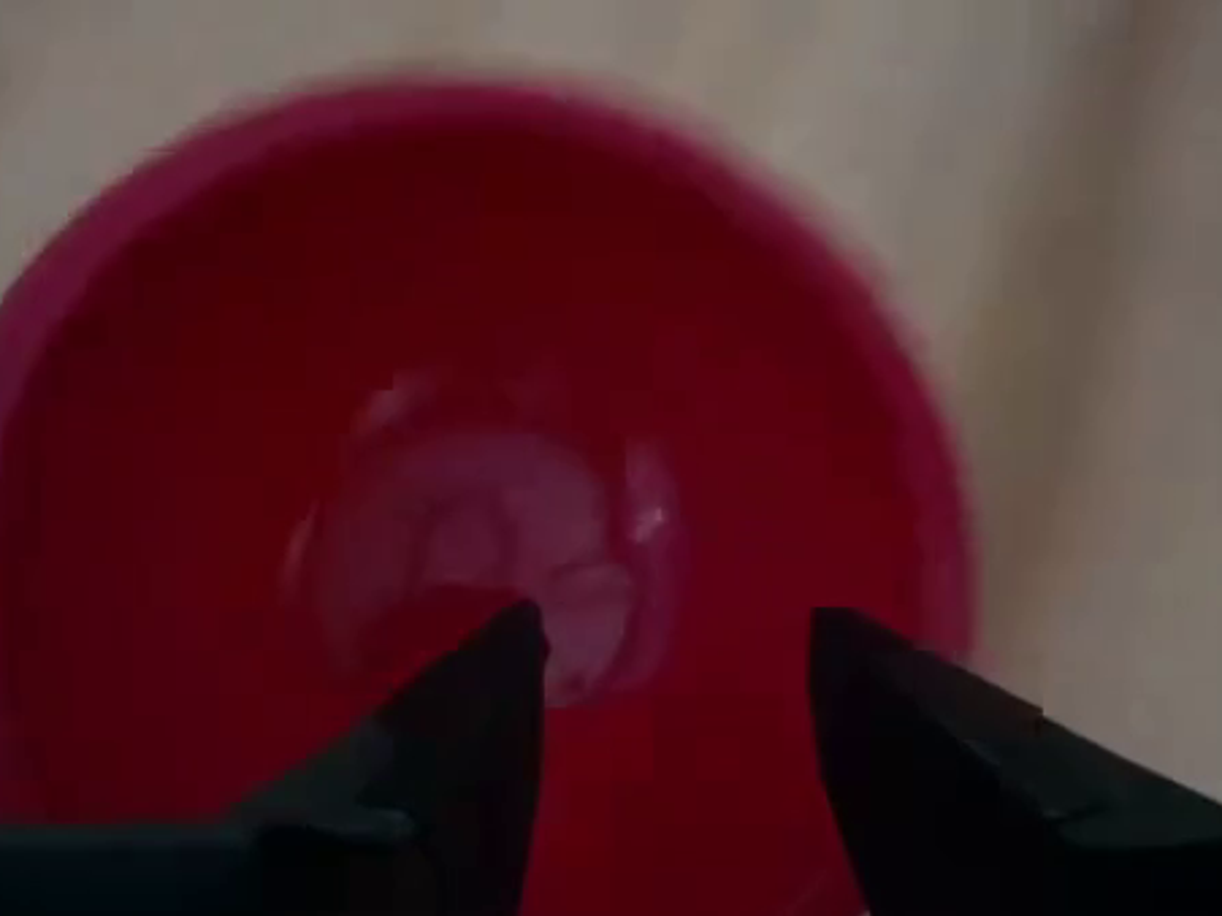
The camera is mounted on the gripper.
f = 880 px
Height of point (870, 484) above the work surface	3.7 cm
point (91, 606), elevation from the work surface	2.7 cm
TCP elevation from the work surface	3.7 cm
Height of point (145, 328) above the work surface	3.1 cm
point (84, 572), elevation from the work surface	2.8 cm
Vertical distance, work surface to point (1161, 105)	0.0 cm
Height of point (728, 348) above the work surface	2.7 cm
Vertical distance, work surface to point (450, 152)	3.5 cm
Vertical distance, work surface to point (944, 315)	0.0 cm
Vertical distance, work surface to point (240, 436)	1.8 cm
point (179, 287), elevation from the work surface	3.1 cm
